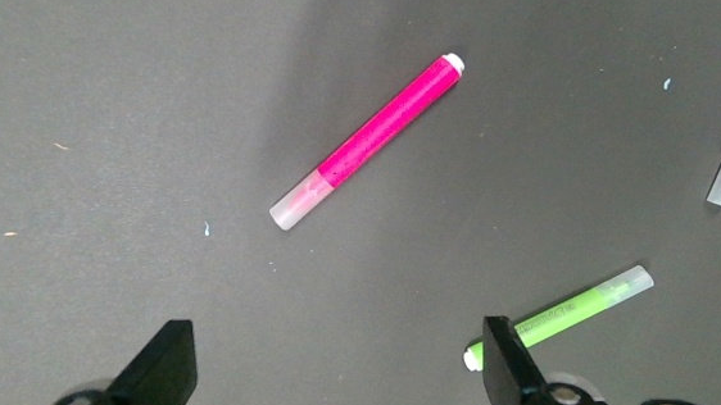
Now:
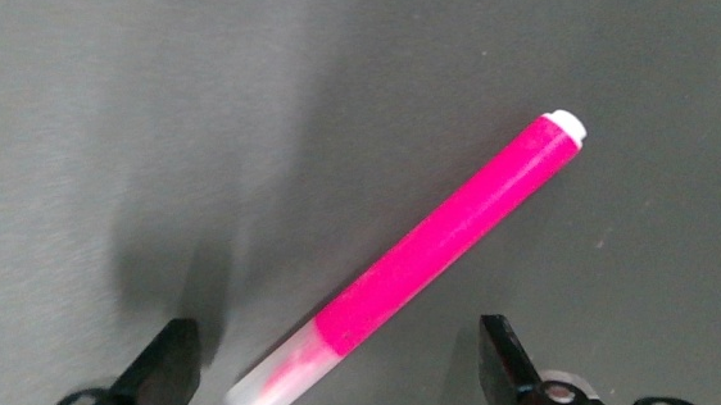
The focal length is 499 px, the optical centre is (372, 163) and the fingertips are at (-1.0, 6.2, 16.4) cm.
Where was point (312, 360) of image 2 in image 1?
[317, 189]
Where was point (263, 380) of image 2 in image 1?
[289, 201]
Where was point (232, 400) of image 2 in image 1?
[273, 212]
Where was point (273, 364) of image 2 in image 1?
[295, 193]
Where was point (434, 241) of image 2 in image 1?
[377, 128]
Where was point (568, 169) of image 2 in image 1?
[458, 90]
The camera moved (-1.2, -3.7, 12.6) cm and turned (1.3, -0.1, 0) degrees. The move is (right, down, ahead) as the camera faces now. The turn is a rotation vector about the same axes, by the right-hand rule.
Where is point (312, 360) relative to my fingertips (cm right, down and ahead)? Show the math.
In image 1: (317, 189)
Lens distortion: small
Corrected for the turn = (317, 189) rotated by (-1.3, 0.1, 0) degrees = (318, 200)
Disparity in y = 200 − 360 = -160 px
Pixels from centre = 200 − 163 = 37 px
Depth = (focal length × move down − pixels from centre × move ahead) / disparity = (499 × (-3.7) − 37 × 12.6) / (-160) = (-1846.3 − 466.2) / (-160) = -2312.5 / (-160) = 14.5 cm
Right of the camera = (x − centre x) × depth / focal length = (312 − 372) × 14.5 / 499 = -1.7 cm
Down from the camera = (y − centre y) × depth / focal length = (360 − 163) × 14.5 / 499 = 5.7 cm
From the fingertips = (right, down, depth) − fingertips = (-1.7, 5.7, 14.5) − (-1.0, 6.2, 16.4) = (-0.7, -0.5, -1.9) cm
Would the fingertips close on that exact spot? yes
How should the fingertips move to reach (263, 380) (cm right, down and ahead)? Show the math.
In image 1: (289, 201)
Lens distortion: small
Corrected for the turn = (289, 201) rotated by (-1.3, 0.1, 0) degrees = (290, 212)
Disparity in y = 212 − 380 = -168 px
Pixels from centre = 212 − 163 = 49 px
Depth = (focal length × move down − pixels from centre × move ahead) / disparity = (499 × (-3.7) − 49 × 12.6) / (-168) = (-1846.3 − 617.4) / (-168) = -2463.7 / (-168) = 14.7 cm
Right of the camera = (x − centre x) × depth / focal length = (263 − 372) × 14.7 / 499 = -3.2 cm
Down from the camera = (y − centre y) × depth / focal length = (380 − 163) × 14.7 / 499 = 6.4 cm
From the fingertips = (right, down, depth) − fingertips = (-3.2, 6.4, 14.7) − (-1.0, 6.2, 16.4) = (-2.2, 0.2, -1.7) cm
Would the fingertips close on that exact spot? maybe
